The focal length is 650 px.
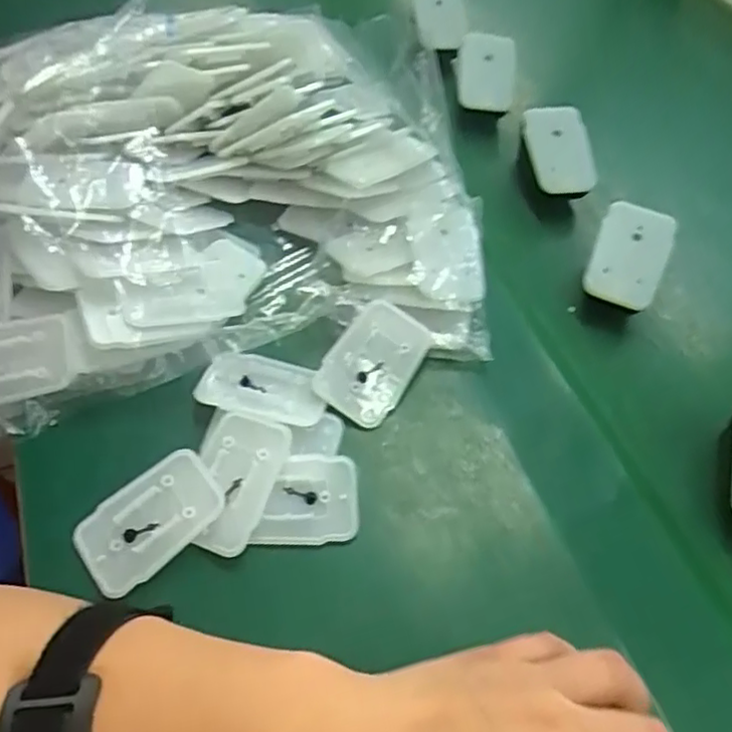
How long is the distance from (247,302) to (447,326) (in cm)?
11.9

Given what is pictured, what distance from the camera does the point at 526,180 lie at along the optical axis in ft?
1.550

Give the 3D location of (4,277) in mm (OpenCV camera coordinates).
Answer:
(-202, -50, 365)

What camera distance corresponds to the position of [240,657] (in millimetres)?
241

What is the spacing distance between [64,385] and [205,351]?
0.242 ft

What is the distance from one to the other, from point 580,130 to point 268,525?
1.102ft

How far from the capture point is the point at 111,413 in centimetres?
35.5

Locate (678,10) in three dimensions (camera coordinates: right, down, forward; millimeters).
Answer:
(386, -440, 808)

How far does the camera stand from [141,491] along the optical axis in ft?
1.043

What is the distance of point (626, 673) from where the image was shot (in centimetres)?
25.0

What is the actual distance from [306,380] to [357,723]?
18.4 centimetres

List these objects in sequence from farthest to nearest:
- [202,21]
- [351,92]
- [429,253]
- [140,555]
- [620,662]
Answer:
[351,92] > [202,21] > [429,253] > [140,555] > [620,662]

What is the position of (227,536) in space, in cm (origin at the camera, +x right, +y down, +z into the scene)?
(-6.6, 8.1, 31.1)

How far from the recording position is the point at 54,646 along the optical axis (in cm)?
23.8

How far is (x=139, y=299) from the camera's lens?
35.0cm

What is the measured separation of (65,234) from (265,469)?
0.170m

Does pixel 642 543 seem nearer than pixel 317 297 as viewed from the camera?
Yes

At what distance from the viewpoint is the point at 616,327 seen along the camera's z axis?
1.328 feet

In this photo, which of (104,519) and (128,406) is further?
(128,406)

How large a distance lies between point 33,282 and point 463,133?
321 millimetres

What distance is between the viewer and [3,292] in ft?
1.202

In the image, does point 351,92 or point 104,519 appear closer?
point 104,519

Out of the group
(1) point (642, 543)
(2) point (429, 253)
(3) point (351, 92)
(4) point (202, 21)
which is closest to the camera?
(1) point (642, 543)
